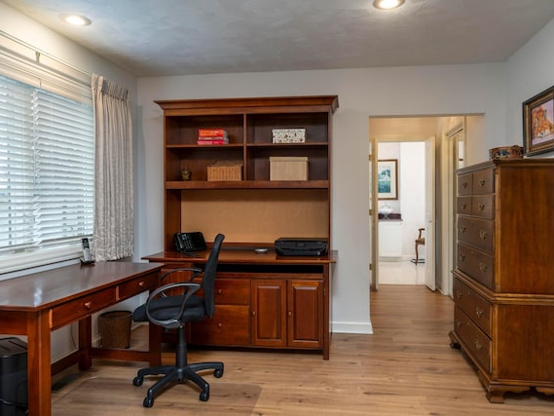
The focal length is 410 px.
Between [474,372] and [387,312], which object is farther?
[387,312]

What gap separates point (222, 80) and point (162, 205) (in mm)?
1387

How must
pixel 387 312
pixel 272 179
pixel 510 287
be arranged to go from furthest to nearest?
pixel 387 312 > pixel 272 179 > pixel 510 287

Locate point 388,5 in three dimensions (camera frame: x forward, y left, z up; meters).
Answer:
(2.57, -0.70, 1.27)

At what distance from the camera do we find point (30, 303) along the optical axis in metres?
1.89

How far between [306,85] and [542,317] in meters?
2.69

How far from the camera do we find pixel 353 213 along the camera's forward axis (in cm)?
391

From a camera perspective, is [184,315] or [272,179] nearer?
[184,315]

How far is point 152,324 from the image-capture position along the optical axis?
3047 mm

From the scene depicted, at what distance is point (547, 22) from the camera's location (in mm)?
2888

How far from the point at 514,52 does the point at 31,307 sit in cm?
392

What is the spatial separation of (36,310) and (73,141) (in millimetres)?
1813

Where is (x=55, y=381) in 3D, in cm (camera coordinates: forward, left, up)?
(286, 155, -121)

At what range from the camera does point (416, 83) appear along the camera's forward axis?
3826mm

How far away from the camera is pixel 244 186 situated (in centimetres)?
366

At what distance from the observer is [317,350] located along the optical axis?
342 cm

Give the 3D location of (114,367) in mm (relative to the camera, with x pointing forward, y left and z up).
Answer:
(3116, 1238, -1215)

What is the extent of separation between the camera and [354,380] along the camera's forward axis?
289 centimetres

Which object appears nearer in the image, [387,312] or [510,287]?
[510,287]

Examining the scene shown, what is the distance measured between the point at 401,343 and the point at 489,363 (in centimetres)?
105

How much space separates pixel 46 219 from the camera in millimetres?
2965

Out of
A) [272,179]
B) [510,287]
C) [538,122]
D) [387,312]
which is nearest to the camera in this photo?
[510,287]

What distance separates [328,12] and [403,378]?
8.40 ft
